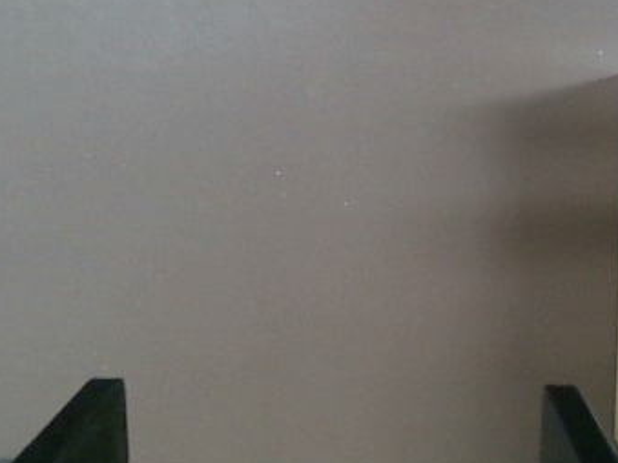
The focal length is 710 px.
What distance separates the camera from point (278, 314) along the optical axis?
67.1cm

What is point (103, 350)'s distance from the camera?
698mm

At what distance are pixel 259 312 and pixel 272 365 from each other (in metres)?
0.053

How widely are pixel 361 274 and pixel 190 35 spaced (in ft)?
0.857

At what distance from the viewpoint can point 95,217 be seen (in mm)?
665

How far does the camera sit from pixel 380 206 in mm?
634

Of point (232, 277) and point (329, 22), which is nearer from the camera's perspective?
point (329, 22)

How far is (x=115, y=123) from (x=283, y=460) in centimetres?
35.5

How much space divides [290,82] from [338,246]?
154mm

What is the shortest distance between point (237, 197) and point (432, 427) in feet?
0.936

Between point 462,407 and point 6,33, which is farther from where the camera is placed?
point 462,407

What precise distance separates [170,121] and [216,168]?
58 millimetres

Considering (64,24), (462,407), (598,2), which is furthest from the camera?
(462,407)

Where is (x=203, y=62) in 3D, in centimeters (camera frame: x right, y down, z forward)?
(-9.2, -14.8, 61.8)

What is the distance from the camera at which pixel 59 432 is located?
134mm

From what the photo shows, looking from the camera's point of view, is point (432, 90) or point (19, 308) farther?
point (19, 308)

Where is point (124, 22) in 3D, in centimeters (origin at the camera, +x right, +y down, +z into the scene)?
(-15.9, -18.2, 61.6)

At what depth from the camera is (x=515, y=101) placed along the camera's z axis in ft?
1.958

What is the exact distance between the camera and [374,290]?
0.656m

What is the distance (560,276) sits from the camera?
24.94 inches

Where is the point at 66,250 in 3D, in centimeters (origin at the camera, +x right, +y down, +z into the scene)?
(-22.1, 1.6, 67.6)

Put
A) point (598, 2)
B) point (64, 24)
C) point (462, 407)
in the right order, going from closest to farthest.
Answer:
point (598, 2) < point (64, 24) < point (462, 407)

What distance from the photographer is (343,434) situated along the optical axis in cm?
69.6
